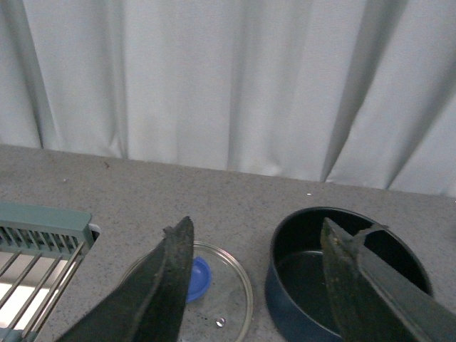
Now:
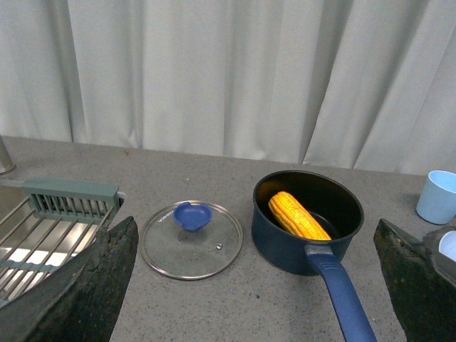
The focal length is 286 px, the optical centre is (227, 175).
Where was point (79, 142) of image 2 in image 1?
[49, 148]
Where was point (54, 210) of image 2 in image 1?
[10, 241]
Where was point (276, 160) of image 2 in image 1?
[292, 177]
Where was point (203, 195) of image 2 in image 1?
[200, 230]
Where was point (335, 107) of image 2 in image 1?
[376, 115]
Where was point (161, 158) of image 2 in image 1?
[149, 173]
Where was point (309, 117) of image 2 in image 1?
[339, 127]
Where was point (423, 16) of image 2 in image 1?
out of view
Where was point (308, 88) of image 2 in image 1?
[341, 90]
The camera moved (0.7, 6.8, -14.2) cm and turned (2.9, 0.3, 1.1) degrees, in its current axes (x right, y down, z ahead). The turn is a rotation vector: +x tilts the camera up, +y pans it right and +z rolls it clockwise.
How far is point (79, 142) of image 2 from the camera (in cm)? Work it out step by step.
Match in image 1: (49, 148)
Lens distortion: small
With the camera's turn undone = (49, 148) rotated by (-2.9, -0.3, -1.1) degrees = (47, 166)
Disparity in x = 47 - 79 = -32 px
Pixels from centre = 47 - 227 = -180 px
Depth = (focal length * move right - pixels from centre * move ahead) / disparity = (286 * 0.7 - (-180) * (-14.2)) / (-32) = (200.2 - 2556) / (-32) = -2355.8 / (-32) = 73.6 cm
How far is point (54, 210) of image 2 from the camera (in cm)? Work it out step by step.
Match in image 1: (10, 241)
Lens distortion: small
With the camera's turn undone = (10, 241) rotated by (-2.9, -0.3, -1.1) degrees = (6, 261)
Disparity in y = 261 - 210 = 51 px
Pixels from centre = 261 - 175 = 86 px
Depth = (focal length * move down - pixels from centre * move ahead) / disparity = (286 * 6.8 - 86 * (-14.2)) / 51 = (1944.8 - (-1221.2)) / 51 = 3166 / 51 = 62.1 cm
